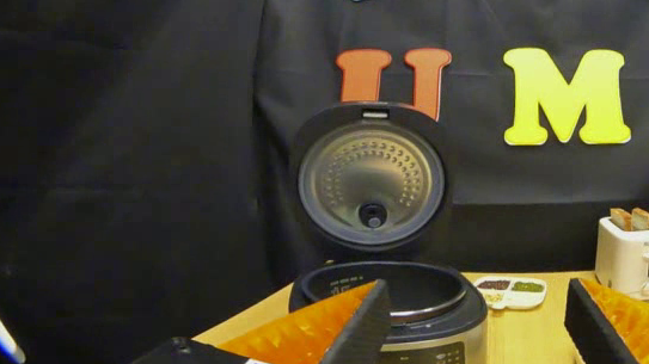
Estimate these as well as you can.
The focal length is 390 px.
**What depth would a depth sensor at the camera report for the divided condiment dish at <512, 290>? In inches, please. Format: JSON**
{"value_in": 27.1}

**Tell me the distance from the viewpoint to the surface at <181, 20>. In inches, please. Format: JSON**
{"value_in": 35.4}

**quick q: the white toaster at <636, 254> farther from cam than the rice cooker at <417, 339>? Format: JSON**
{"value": true}

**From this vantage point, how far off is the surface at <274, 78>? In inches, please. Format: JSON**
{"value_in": 43.1}

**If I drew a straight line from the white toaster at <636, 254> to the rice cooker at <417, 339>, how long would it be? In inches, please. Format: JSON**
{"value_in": 18.6}

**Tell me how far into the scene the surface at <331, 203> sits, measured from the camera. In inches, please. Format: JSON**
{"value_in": 21.1}

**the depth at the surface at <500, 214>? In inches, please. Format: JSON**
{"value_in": 35.5}

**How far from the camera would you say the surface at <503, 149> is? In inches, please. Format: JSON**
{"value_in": 35.1}

